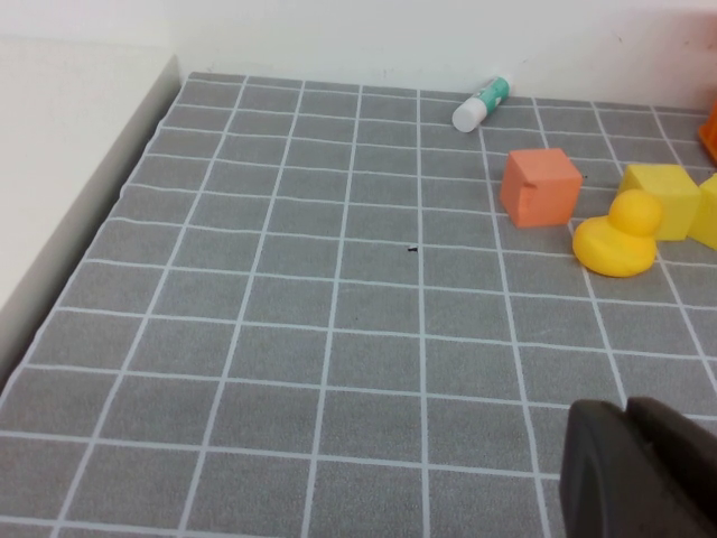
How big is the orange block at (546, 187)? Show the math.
True size ≈ 5.2 cm
Edges: (500, 189), (580, 186)
Apparent size = √((580 − 500)² + (189 − 186)²) = 80 px
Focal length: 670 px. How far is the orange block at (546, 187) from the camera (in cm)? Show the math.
Depth = focal length × true size / apparent size = 670 × 5.2 / 80 = 43.5 cm
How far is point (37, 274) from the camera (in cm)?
38.7
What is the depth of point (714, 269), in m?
0.419
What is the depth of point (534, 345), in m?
0.364
